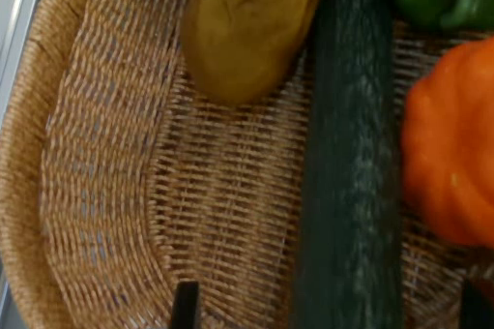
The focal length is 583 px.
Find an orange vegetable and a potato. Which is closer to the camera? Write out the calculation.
Orange vegetable: pixel (465, 152), depth ≈ 21.8 cm
Potato: pixel (248, 26), depth ≈ 26.3 cm
Compare the depths: 21.8 < 26.3
Answer: orange vegetable
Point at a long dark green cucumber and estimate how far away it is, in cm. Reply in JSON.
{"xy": [349, 206], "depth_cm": 22.2}
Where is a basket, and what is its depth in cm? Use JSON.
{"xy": [103, 216], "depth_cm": 30.9}
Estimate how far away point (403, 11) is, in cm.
27.9
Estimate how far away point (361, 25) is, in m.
0.262
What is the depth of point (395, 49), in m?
0.295
